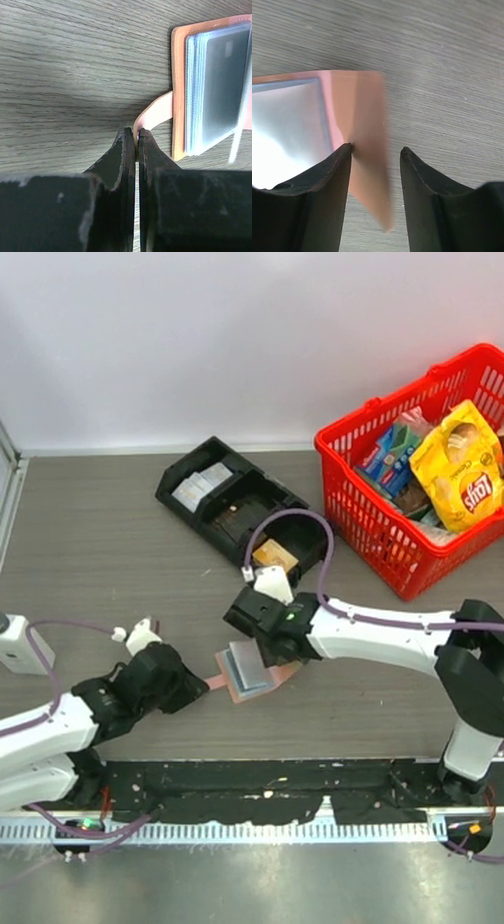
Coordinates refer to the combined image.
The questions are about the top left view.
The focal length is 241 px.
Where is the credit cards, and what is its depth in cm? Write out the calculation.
Position in the image: (223, 80)
Endpoints: (213, 146), (224, 27)
Size in pixels = √((224 − 213)² + (146 − 27)²) = 120 px
True size ≈ 9.5 cm
Depth = focal length × true size ÷ size in pixels = 241 × 9.5 ÷ 120 = 19.1 cm
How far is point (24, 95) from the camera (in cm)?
11.3
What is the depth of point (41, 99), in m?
0.12
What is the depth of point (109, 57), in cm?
13.4
